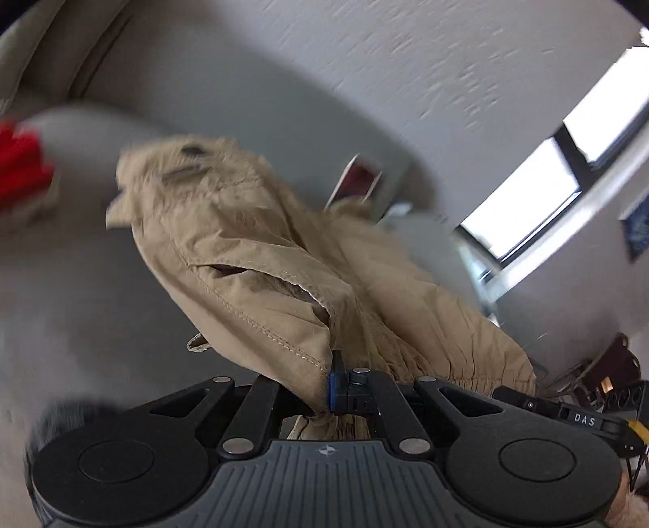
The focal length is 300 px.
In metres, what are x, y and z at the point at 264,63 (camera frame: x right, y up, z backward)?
(-0.153, 0.533, -0.570)

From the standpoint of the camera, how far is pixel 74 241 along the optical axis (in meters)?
0.265

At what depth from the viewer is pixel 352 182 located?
2.395ft

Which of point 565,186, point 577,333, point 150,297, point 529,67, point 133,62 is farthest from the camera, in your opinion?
point 577,333

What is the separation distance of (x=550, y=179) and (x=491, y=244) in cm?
43.2

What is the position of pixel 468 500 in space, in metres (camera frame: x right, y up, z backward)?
(0.026, -0.040, -0.041)

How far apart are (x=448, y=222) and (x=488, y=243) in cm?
36.7

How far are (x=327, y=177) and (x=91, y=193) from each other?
1.792 ft

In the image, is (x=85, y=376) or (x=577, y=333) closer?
(x=85, y=376)

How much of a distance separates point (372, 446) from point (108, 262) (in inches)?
14.13

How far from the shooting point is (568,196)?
102.5 cm

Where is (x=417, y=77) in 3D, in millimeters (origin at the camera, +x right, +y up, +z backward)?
(253, 587, -676)

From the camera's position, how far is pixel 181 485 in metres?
0.044

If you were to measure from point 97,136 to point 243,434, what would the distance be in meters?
0.622

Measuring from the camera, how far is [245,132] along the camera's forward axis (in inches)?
24.93

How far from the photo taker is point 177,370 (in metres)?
0.268

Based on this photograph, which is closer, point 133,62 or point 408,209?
point 133,62

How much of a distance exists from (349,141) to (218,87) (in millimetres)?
357

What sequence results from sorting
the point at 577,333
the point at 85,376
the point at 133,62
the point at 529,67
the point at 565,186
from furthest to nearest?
1. the point at 577,333
2. the point at 565,186
3. the point at 529,67
4. the point at 133,62
5. the point at 85,376

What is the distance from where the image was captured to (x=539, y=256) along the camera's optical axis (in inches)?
46.24

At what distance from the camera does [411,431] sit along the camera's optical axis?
65 millimetres

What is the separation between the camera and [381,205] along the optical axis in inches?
31.39

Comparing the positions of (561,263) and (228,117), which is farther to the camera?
(561,263)
